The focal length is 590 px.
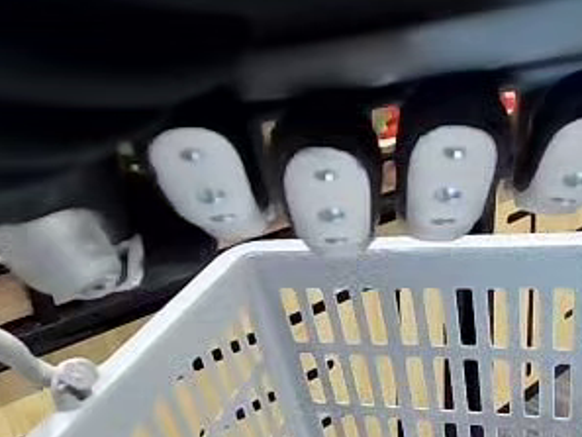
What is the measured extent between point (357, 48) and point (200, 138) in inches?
0.90

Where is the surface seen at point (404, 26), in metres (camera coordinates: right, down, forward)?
(0.013, -0.022, 0.069)

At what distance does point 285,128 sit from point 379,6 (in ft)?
0.068

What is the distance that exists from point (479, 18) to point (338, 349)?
281mm

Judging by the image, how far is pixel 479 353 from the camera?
30.5 cm

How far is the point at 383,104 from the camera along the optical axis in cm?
8.1

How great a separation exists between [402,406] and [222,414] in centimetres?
11.5

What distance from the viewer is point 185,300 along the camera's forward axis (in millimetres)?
273

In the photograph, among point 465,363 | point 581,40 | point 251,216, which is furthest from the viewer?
point 465,363

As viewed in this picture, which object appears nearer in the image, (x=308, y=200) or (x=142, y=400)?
(x=308, y=200)

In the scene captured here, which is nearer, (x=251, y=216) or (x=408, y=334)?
(x=251, y=216)

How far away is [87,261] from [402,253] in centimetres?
22.8

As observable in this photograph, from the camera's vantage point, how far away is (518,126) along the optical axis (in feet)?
0.274

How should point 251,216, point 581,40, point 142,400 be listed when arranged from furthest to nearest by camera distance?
1. point 142,400
2. point 251,216
3. point 581,40

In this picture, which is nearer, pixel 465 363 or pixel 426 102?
pixel 426 102

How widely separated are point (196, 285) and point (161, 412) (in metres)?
0.063

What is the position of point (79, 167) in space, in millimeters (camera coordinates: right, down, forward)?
(-27, -6, 79)

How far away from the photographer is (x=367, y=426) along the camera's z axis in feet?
1.232

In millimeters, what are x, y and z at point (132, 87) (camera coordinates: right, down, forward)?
(-17, -14, 67)

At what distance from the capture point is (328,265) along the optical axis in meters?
0.294

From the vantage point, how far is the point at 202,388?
0.874 feet

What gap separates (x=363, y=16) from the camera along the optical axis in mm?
68

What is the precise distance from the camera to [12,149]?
0.226ft
